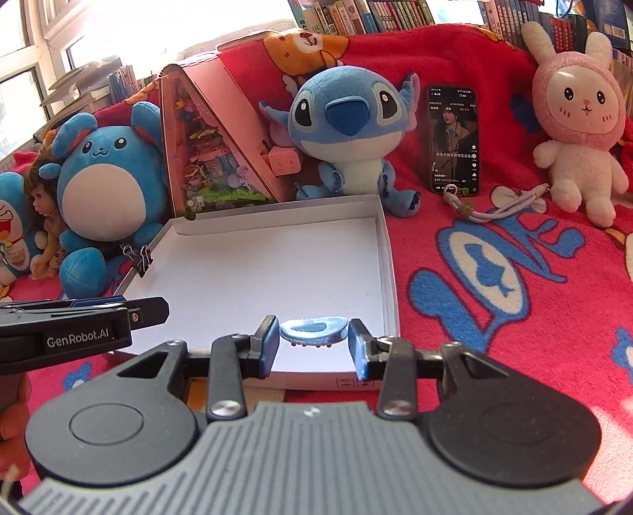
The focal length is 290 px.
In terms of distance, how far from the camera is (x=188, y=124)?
33.0 centimetres

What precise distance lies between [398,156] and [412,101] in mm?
88

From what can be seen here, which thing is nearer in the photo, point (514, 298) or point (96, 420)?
point (96, 420)

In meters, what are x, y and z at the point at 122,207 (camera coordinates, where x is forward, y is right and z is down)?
(0.351, -0.269, -0.064)

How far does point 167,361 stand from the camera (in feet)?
0.240

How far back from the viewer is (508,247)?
0.282m

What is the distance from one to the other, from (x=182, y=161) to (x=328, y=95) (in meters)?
0.211

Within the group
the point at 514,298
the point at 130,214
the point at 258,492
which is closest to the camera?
the point at 258,492

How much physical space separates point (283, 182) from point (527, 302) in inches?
12.98

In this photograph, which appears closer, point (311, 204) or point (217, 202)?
point (311, 204)

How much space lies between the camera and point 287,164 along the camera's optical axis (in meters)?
0.376

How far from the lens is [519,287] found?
0.239 m

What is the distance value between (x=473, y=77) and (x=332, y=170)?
0.859 ft

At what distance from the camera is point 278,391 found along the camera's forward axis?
214mm

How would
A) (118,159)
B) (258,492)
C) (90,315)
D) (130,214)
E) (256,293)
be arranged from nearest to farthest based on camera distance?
1. (258,492)
2. (90,315)
3. (256,293)
4. (118,159)
5. (130,214)

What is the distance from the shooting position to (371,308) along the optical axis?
0.262m

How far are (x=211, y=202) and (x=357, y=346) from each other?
349 mm

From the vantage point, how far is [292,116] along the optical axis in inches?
13.00

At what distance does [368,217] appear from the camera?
0.362 m

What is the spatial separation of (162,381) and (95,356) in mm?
303

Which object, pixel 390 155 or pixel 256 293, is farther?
pixel 390 155

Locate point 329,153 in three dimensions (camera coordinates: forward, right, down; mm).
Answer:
(334, 19, -116)

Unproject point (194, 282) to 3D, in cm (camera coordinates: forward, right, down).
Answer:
(32.9, -14.1, 3.5)
